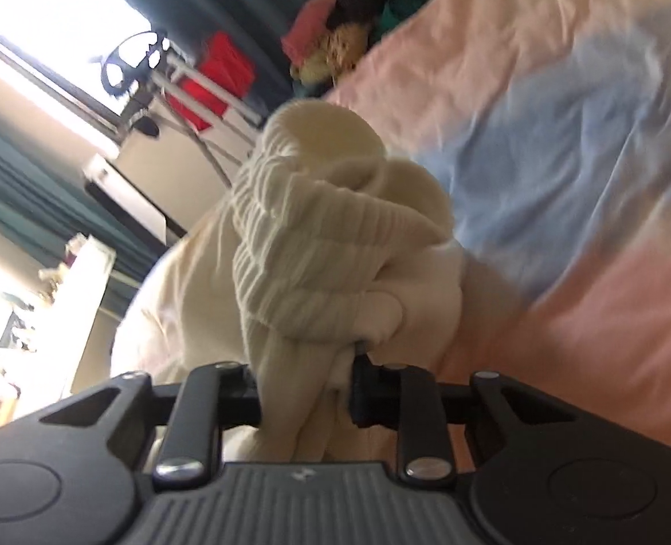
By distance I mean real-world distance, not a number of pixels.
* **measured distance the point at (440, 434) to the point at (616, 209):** 10 in.
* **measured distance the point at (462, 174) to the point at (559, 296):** 7 in.
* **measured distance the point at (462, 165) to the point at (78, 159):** 77 in.
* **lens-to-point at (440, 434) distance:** 3 in.
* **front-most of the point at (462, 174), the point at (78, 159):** The point at (462, 174).
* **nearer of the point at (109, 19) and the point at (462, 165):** The point at (462, 165).
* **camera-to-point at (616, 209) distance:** 10 in.
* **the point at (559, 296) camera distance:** 10 in.
